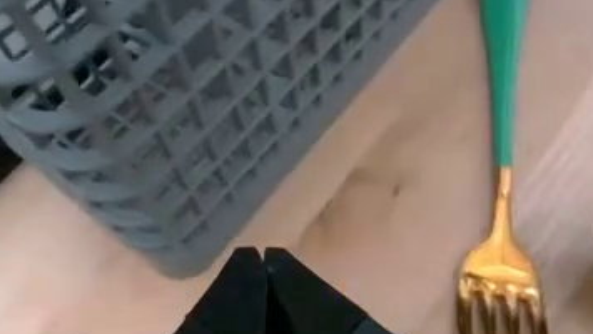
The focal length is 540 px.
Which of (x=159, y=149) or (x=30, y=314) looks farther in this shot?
(x=30, y=314)

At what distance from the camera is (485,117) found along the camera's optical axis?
0.206 metres

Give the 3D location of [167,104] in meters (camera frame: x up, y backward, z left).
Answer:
(0.015, -0.127, 0.031)

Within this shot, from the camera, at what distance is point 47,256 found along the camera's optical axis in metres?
0.190

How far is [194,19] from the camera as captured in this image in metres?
0.120

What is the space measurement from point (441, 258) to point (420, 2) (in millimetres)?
98

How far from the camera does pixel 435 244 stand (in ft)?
0.591

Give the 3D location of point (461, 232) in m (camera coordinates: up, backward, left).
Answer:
(-0.021, -0.182, -0.052)

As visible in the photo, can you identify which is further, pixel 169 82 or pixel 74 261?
pixel 74 261

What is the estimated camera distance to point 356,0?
177mm

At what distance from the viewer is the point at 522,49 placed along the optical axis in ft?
0.725

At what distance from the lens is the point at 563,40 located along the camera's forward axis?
221 millimetres

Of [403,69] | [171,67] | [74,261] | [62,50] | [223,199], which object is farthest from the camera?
[403,69]

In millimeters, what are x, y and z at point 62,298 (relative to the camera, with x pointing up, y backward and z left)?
(-47, -180, 83)

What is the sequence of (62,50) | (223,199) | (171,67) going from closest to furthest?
(62,50), (171,67), (223,199)

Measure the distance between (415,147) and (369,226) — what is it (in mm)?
35

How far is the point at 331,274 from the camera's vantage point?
17.7cm

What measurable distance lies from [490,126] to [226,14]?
11.3cm

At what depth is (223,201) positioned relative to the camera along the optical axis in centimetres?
16.8

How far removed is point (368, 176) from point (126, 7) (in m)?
0.116

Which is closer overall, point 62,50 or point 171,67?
point 62,50

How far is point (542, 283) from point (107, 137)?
133mm
